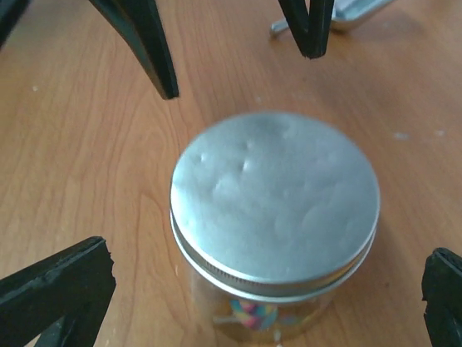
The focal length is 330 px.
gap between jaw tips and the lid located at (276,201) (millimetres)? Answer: around 30mm
